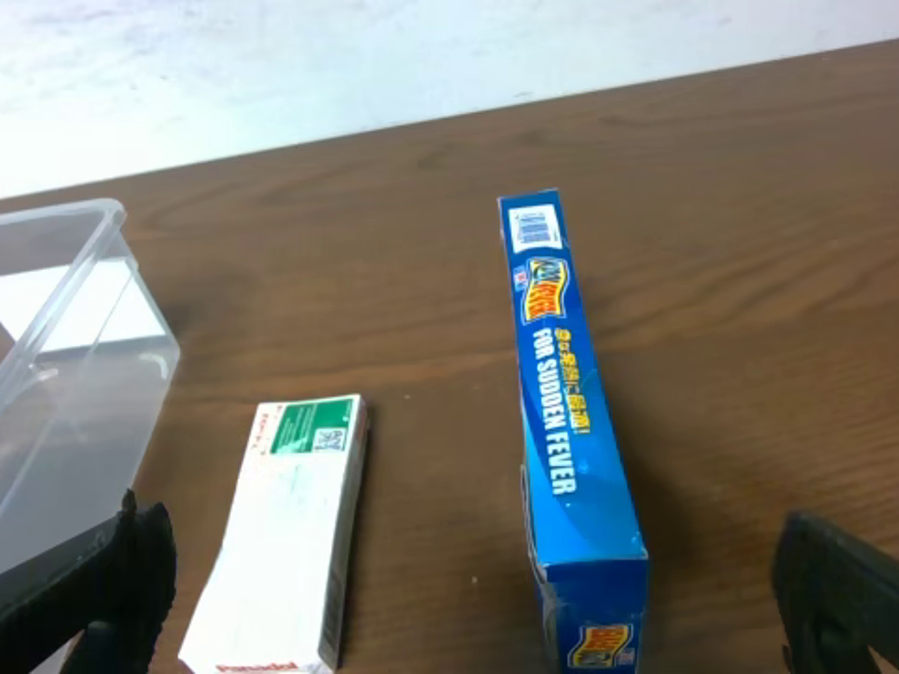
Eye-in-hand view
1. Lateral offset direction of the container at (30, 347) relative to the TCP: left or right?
Should be left.
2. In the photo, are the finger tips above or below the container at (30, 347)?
The finger tips appear below the container at (30, 347) in the photo.
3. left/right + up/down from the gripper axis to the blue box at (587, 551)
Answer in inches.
The sideways and vertical offset from the gripper's axis to the blue box at (587, 551) is 1.0 inches to the right and 1.3 inches down.
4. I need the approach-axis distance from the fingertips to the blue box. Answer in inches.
1.4 inches along the approach axis.
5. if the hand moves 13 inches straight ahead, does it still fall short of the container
No
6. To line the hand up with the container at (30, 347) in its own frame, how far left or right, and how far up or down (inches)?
You'd move 7.0 inches to the left and 1.3 inches down.
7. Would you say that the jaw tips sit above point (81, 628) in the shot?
Yes.
